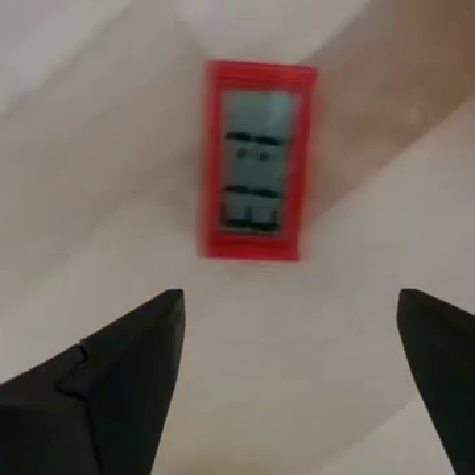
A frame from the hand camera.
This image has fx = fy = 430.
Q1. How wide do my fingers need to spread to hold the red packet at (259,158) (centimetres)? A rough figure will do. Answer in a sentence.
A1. The width across the red packet at (259,158) works out to 3 cm.

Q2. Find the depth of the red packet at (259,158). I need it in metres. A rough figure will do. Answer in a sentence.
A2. The camera sees the red packet at (259,158) at a depth of 0.14 m.

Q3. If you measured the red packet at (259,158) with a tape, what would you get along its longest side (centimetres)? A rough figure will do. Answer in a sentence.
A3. The longest measurement of the red packet at (259,158) is around 6 cm.

